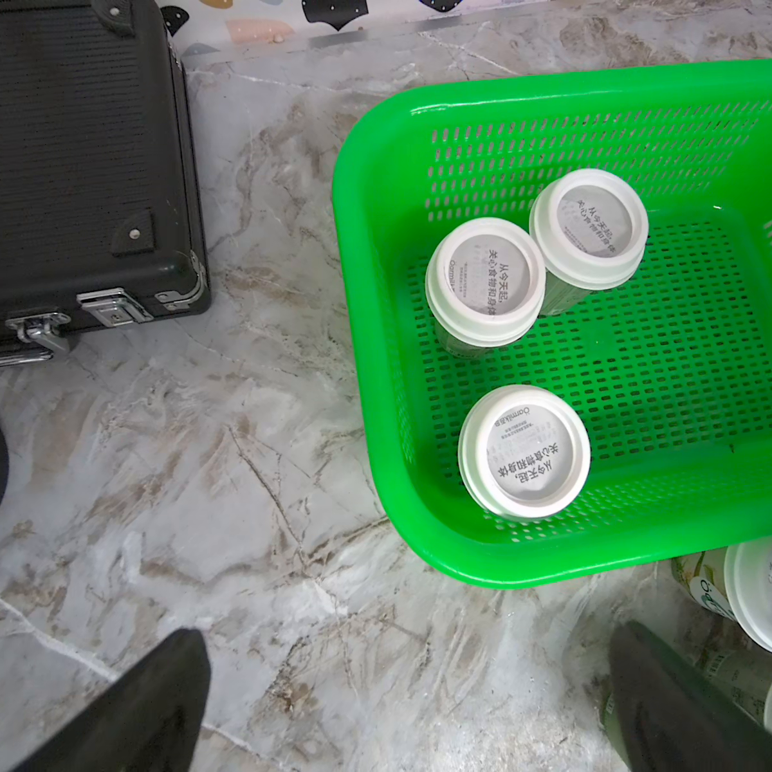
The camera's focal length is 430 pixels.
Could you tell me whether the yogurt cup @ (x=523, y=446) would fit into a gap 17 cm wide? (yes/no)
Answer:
yes
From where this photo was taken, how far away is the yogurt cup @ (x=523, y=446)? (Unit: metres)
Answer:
0.237 m.
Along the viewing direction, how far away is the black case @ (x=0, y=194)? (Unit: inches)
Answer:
Roughly 10.2 in from the viewpoint.
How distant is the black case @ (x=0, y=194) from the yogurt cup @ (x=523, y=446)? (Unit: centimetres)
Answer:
It comes to 33.8 cm.
